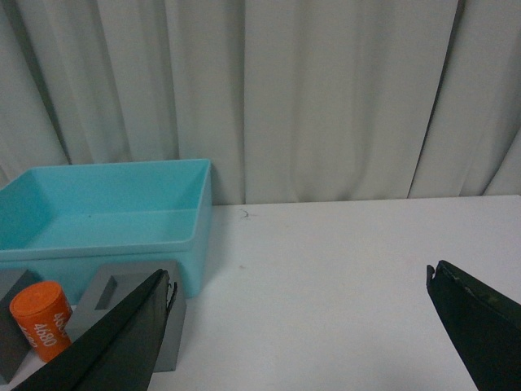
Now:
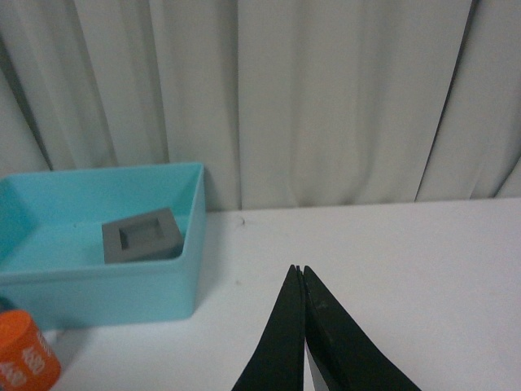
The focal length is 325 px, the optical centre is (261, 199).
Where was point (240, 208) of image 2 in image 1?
[244, 202]
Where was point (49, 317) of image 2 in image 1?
[72, 292]
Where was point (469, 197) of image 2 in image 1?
[458, 195]
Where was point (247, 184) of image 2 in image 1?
[251, 179]
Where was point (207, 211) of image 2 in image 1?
[213, 204]
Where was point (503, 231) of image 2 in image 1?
[488, 226]
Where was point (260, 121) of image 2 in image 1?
[264, 121]
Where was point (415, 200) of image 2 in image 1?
[408, 197]
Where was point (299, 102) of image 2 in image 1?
[300, 104]
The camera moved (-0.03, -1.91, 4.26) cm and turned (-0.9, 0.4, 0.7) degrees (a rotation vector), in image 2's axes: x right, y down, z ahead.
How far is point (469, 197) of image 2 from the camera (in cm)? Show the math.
Match in image 1: (458, 195)
Lens distortion: small
With the camera's turn undone = (458, 195) rotated by (0.9, -0.4, -0.7) degrees = (455, 188)
Shift in x = 455 - 469 = -14 px
Pixels from centre = 455 - 261 = 194 px
Depth = (focal length · move right - pixels from centre · move ahead) / shift = (325 · (-0.03) - 194 · 4.26) / (-14) = (-9.75 - 826.44) / (-14) = -836.19 / (-14) = 59.7 cm
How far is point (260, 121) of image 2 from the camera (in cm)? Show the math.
Match in image 1: (264, 121)
Lens distortion: small
With the camera's turn undone = (264, 121) rotated by (0.9, -0.4, -0.7) degrees = (261, 116)
Shift in y = 116 - 121 = -5 px, too small to triangulate
Depth by eye ≈ 48.4 cm
